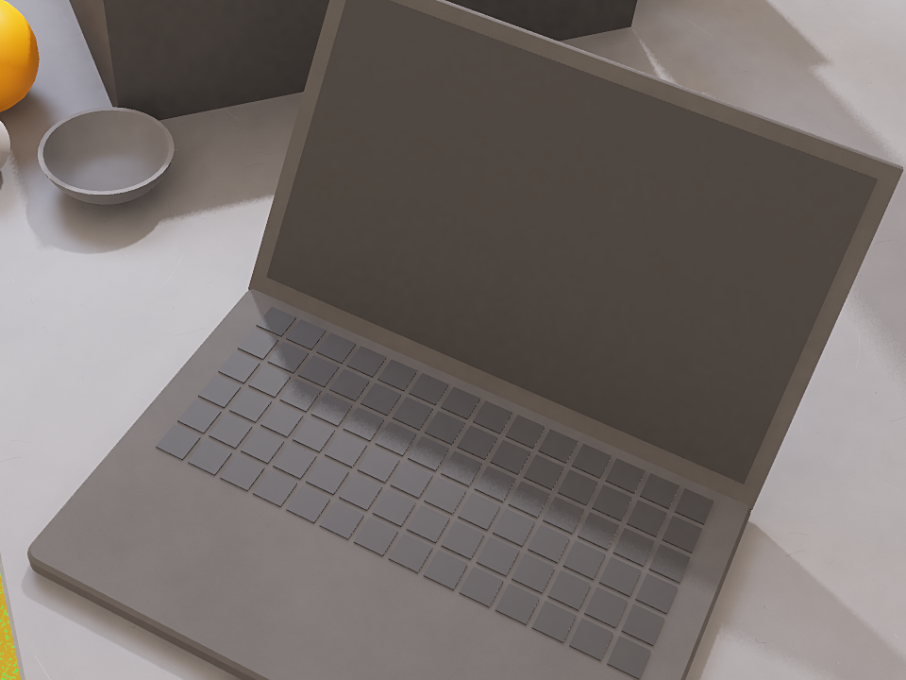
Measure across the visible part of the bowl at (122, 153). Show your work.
Real size ≈ 7.8 cm
Opposite edges: (39, 163), (172, 148)
Apparent size = √((172 − 39)² + (163 − 148)²) = 134 px
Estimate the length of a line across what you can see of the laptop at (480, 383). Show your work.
Real size ≈ 30.1 cm
Opposite edges: (249, 284), (755, 501)
Apparent size = √((755 − 249)² + (501 − 284)²) = 551 px
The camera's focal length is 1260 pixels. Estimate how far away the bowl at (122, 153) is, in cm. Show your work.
Depth = focal length × real size ÷ apparent size = 1260 × 7.8 ÷ 134 = 73.3 cm
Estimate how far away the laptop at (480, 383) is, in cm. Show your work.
Depth = focal length × real size ÷ apparent size = 1260 × 30.1 ÷ 551 = 68.8 cm
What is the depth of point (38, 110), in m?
0.812
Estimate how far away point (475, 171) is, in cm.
65.4
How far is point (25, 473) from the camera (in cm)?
63.2
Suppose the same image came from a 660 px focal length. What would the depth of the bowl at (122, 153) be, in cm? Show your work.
Depth = focal length × real size ÷ apparent size = 660 × 7.8 ÷ 134 = 38.4 cm
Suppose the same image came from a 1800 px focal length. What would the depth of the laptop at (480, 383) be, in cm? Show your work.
Depth = focal length × real size ÷ apparent size = 1800 × 30.1 ÷ 551 = 98.3 cm
